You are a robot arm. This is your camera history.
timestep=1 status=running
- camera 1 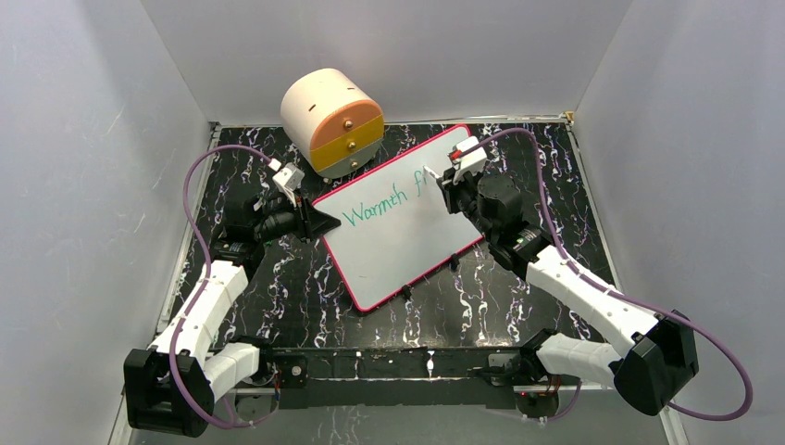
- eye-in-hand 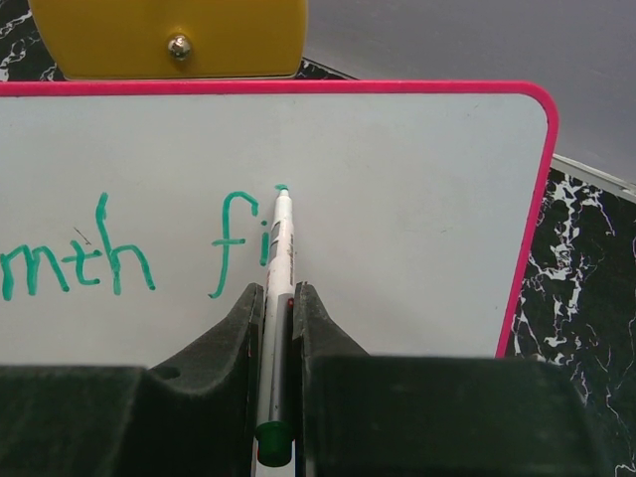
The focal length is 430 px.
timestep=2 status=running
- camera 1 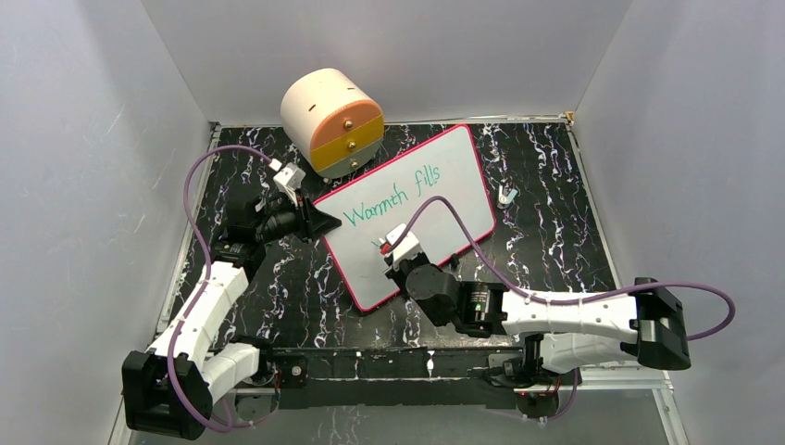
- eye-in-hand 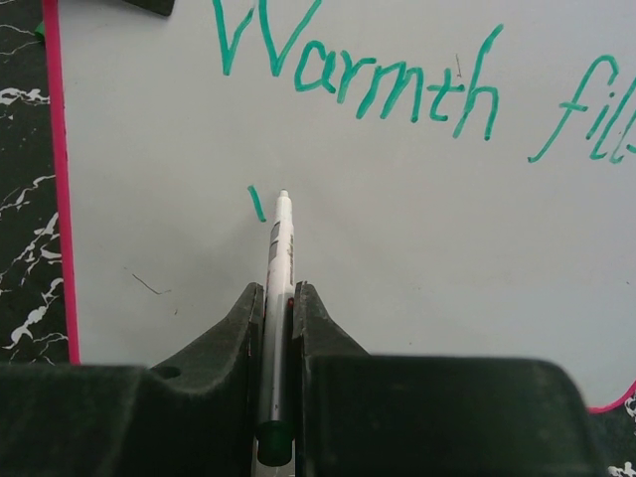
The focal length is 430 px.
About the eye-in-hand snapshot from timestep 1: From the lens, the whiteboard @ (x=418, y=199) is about 9 in away.
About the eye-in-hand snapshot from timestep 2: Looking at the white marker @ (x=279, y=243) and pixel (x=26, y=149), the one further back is pixel (x=26, y=149).
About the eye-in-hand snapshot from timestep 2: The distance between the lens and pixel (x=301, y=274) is 10 in.
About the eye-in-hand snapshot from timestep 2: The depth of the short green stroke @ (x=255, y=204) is 9 in.
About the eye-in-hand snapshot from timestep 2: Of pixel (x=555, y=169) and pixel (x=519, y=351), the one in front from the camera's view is pixel (x=555, y=169).
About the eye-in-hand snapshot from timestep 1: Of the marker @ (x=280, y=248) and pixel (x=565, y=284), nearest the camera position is the marker @ (x=280, y=248).
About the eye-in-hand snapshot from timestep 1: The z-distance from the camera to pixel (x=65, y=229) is 8 in.
